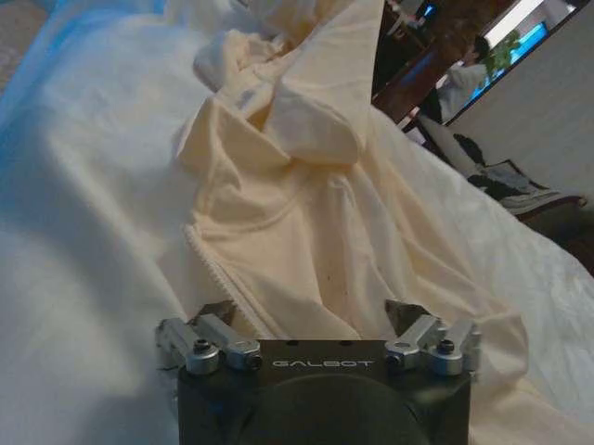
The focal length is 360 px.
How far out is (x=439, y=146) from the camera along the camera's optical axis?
3.570 meters

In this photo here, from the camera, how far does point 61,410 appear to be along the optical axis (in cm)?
14.7

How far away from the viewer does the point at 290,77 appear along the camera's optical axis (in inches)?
14.45

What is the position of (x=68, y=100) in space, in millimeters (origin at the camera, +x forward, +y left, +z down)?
(257, 162, -89)

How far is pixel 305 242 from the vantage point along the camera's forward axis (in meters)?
0.274

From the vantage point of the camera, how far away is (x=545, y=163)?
3.484 metres

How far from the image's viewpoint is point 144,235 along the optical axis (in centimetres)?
21.8

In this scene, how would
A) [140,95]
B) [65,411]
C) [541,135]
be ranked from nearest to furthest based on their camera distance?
1. [65,411]
2. [140,95]
3. [541,135]

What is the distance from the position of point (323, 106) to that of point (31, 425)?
0.294 m

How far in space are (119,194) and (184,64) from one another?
194 mm

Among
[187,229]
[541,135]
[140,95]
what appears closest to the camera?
[187,229]

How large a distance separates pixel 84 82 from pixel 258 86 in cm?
15.4

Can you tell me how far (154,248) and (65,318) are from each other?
6.0 centimetres

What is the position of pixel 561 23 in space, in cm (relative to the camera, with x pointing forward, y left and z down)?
(375.9, -277.3, -210.1)

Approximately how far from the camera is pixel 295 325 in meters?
0.214

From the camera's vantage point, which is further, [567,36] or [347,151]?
[567,36]

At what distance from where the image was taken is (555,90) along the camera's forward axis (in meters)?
3.606

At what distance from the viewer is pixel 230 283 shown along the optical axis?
21.2cm

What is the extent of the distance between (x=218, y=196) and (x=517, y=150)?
4.271m

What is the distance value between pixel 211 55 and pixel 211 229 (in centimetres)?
22.3

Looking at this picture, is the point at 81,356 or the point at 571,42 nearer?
the point at 81,356

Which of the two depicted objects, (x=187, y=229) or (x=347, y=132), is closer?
(x=187, y=229)

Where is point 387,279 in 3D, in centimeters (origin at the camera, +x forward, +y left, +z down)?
(26.3, -6.8, 3.9)
